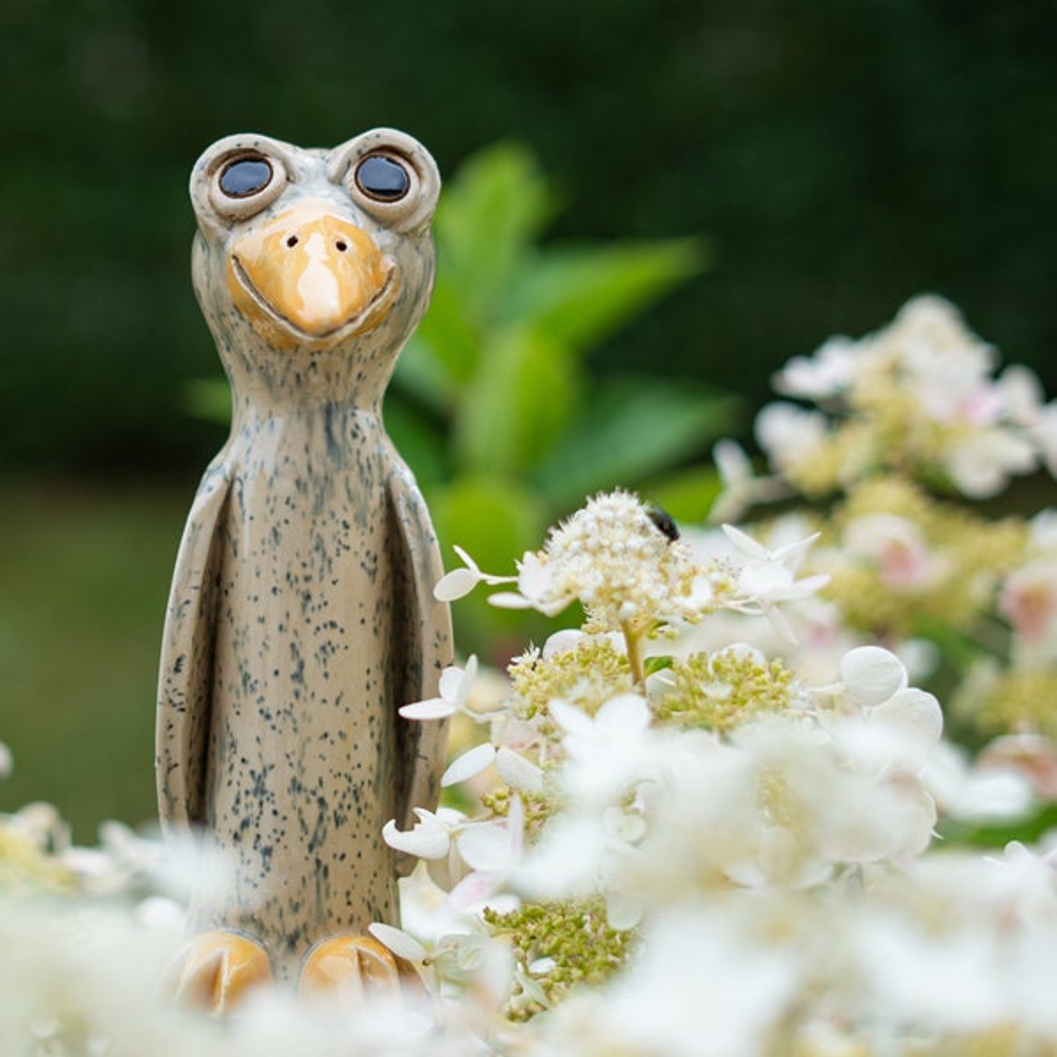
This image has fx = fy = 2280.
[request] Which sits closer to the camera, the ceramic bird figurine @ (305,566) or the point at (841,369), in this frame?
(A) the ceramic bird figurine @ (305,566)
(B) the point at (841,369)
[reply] A
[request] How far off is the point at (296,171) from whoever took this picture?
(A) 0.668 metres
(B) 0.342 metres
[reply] A
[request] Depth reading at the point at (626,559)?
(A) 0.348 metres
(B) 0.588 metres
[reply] B
